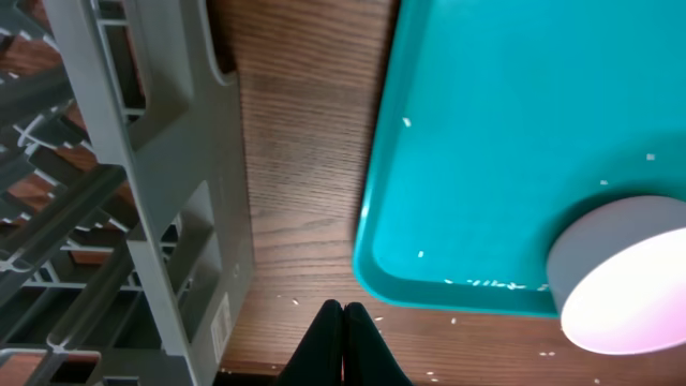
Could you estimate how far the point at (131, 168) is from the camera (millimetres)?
104 millimetres
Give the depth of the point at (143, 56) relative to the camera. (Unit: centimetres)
12.2 centimetres
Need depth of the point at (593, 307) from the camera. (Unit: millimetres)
239 millimetres
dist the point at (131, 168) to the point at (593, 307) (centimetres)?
28.6 centimetres
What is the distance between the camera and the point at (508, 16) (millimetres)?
170 millimetres
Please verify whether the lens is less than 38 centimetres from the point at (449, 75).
Yes
